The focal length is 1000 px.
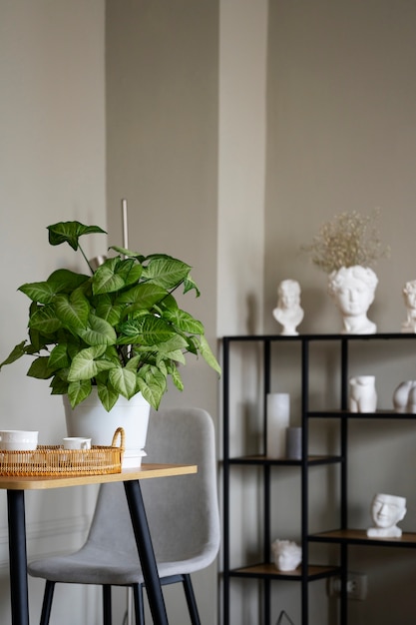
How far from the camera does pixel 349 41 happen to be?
13.0 ft

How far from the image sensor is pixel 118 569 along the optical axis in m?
2.86

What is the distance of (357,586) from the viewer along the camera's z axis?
3.79 metres

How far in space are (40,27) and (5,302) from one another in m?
1.06

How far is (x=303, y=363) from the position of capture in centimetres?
364

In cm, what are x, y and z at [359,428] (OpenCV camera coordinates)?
(58, 45, 384)

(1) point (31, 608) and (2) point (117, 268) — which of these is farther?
(1) point (31, 608)

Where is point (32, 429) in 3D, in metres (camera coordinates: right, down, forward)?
(-0.64, 0.43, 3.63)

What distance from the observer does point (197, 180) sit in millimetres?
3869

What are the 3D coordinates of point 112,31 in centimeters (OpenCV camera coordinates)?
(-39, -115, 408)

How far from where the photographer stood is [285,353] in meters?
4.01

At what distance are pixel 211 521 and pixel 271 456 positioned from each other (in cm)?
69

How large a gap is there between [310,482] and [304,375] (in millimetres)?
516

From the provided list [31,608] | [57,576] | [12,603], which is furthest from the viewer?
[31,608]

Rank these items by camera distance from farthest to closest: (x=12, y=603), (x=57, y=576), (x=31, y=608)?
(x=31, y=608) > (x=57, y=576) > (x=12, y=603)

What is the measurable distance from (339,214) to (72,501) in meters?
1.53

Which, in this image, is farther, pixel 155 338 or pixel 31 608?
pixel 31 608

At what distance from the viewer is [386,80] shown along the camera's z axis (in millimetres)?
3891

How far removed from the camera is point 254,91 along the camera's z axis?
13.3ft

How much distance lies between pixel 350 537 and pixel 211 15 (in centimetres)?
204

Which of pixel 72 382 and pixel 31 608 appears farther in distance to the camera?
pixel 31 608

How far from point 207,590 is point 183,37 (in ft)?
7.03

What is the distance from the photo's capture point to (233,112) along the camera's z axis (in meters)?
3.93
